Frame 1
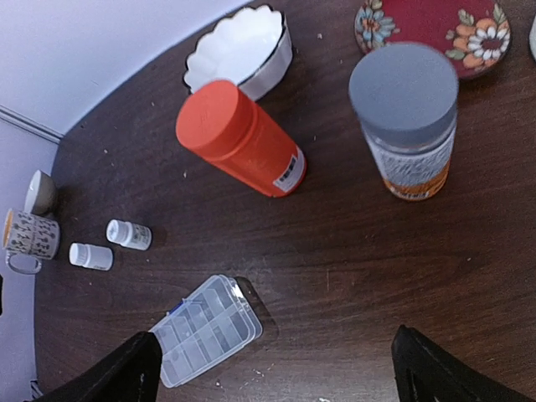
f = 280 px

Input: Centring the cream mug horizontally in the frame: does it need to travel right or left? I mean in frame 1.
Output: Right
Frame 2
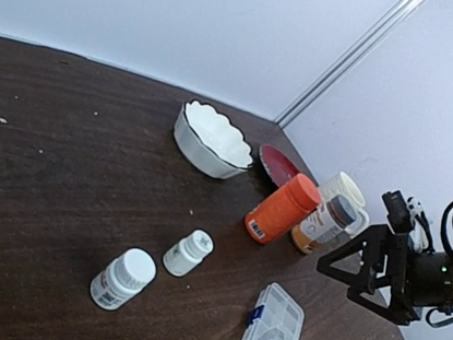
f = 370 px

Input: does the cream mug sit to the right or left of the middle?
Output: Right
